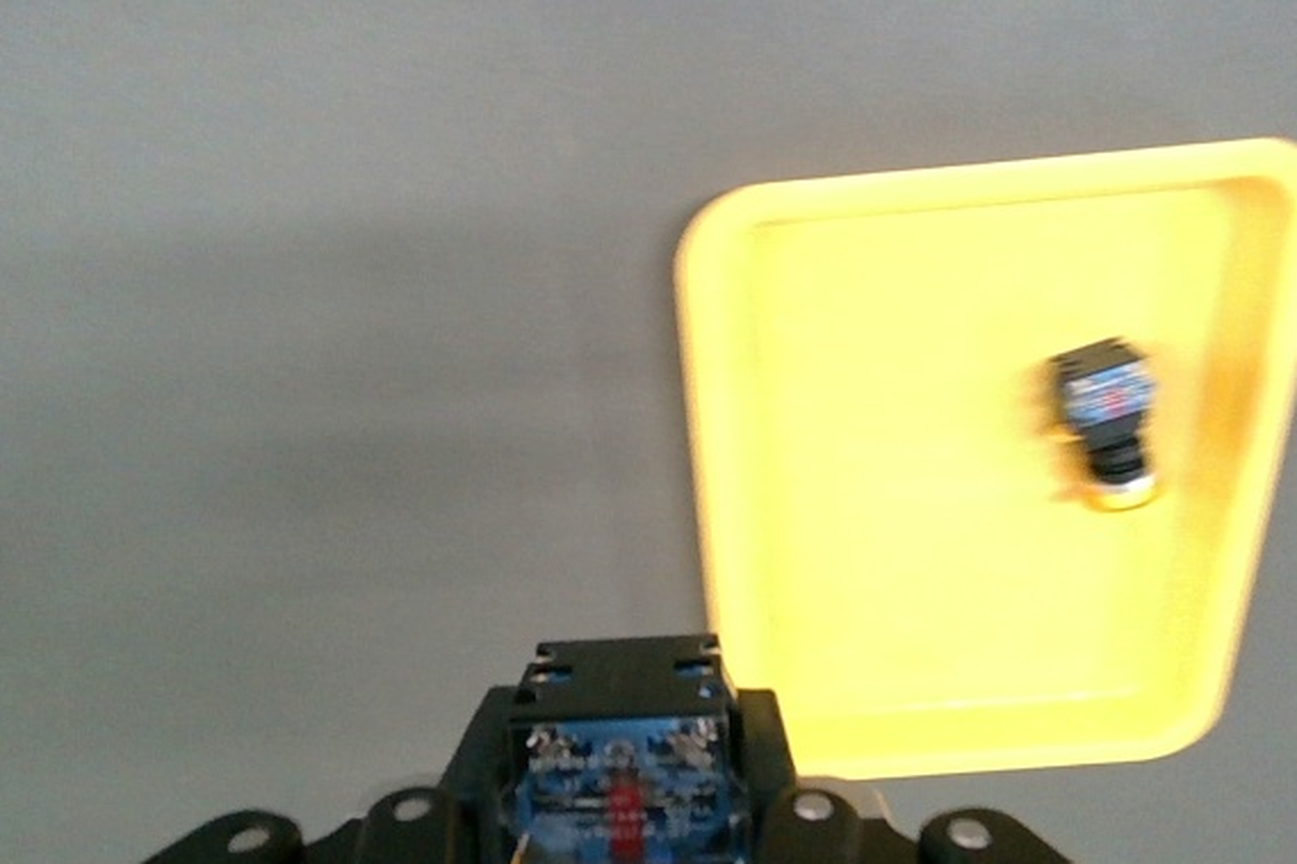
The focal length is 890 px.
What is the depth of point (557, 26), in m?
0.35
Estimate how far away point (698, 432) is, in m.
0.40
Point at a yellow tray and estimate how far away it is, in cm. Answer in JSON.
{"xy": [917, 573], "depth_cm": 46.4}
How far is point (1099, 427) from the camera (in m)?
0.39
